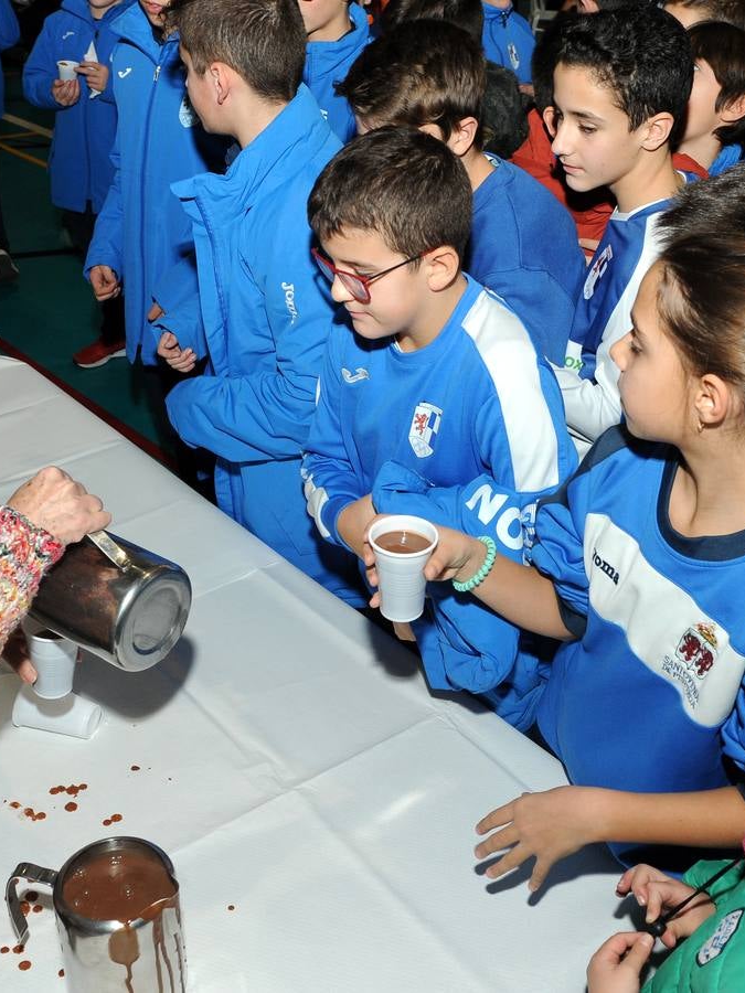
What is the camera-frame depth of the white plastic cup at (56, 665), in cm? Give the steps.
Edges: (50, 631), (50, 700)
True size across the view ~ 10.9 cm
Size in pixels = 700 - 631 = 69 px
Focal length ~ 1080 px
Distance = focal length * true size / size in pixels = 1080 * 10.9 / 69 = 170.6 cm
